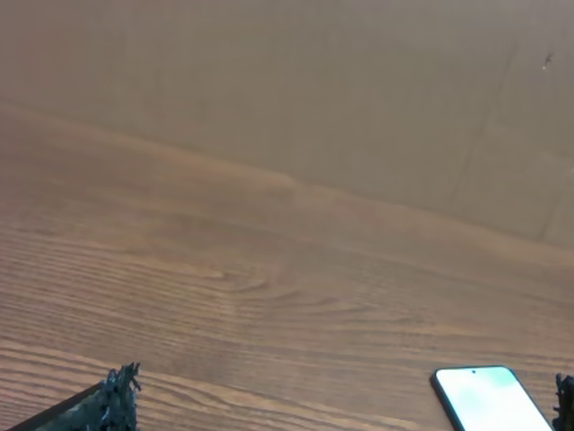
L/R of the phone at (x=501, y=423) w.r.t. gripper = right
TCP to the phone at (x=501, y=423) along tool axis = 16.0 centimetres
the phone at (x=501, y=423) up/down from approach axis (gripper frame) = 18.3 centimetres down
